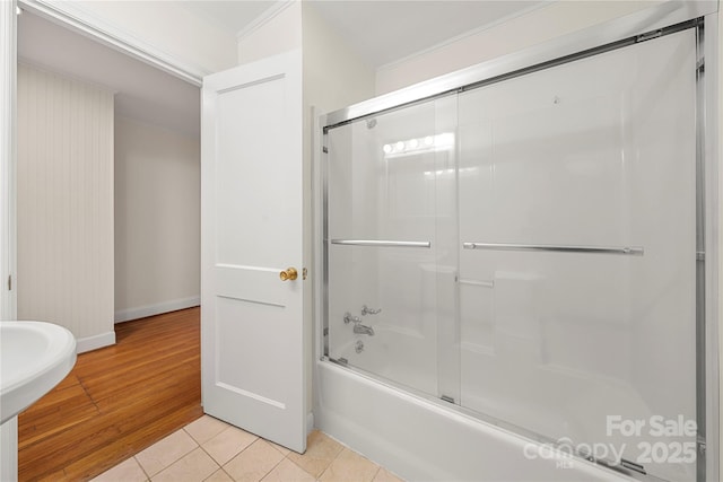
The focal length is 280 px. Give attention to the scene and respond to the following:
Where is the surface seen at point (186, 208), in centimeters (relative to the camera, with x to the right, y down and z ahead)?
(-243, -46, 387)

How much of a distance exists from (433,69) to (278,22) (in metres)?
1.09

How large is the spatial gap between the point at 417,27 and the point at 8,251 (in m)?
2.37

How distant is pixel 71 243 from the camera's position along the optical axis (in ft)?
8.14

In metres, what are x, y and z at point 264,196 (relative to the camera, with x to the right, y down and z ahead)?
(-0.52, -0.24, 1.48)

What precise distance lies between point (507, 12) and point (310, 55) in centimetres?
124

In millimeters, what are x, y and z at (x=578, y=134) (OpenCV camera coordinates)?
(1147, -560, 1464)

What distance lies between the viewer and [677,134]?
1.06m

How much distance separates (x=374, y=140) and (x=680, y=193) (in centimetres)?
140

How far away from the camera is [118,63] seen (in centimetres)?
219

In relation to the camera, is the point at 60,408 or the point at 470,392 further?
the point at 60,408

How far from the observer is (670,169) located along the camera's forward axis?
3.58 ft

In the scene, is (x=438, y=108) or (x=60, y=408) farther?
(x=60, y=408)

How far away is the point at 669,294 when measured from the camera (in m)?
1.11

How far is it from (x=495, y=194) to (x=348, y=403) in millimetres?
1482

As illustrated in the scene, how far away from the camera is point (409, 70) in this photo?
2.13m

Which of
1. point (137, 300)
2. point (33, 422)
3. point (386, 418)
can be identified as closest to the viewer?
point (386, 418)

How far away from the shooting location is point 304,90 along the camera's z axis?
61.6 inches

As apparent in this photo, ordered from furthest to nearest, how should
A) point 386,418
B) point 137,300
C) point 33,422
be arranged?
1. point 137,300
2. point 33,422
3. point 386,418

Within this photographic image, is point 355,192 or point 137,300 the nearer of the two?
point 355,192

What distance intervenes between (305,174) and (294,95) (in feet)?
1.28

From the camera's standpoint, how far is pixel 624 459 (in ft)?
3.24

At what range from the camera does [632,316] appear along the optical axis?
4.24 ft
